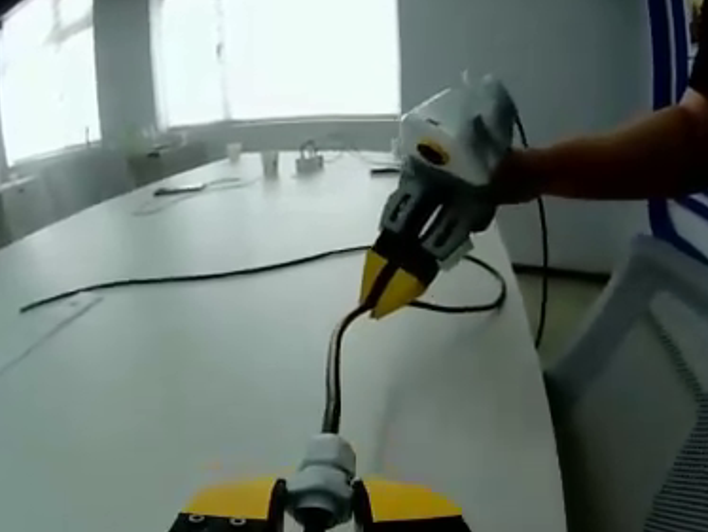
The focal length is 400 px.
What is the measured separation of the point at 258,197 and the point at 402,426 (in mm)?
857

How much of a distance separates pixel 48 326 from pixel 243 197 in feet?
2.239

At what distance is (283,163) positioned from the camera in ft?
5.247

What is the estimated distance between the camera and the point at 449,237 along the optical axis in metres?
0.304

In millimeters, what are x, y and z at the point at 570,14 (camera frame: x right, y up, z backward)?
(1276, 1468, -1730)

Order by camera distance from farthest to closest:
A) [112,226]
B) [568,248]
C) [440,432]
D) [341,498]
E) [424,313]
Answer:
[568,248] → [112,226] → [424,313] → [440,432] → [341,498]

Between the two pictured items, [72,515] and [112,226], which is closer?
[72,515]

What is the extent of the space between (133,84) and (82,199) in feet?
4.330

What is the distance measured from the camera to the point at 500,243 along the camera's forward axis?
68.8 centimetres

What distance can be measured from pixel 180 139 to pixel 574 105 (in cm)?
259.9

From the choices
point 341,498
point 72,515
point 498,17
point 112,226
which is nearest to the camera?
point 341,498

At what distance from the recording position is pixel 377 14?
2.107 metres

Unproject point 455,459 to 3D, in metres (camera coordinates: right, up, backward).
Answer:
(0.077, -0.139, -0.263)

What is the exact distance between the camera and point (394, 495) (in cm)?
9.1

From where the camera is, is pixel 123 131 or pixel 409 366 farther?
pixel 123 131

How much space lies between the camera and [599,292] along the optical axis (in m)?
2.297

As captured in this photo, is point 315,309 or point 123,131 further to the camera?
point 123,131

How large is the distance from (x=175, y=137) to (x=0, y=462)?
2.825 metres

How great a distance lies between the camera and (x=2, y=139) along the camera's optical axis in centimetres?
311.2

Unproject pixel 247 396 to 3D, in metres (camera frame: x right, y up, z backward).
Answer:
(-0.092, -0.113, -0.327)

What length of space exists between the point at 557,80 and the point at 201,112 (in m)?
2.366

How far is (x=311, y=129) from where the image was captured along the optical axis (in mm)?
2448

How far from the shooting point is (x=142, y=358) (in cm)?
37.1
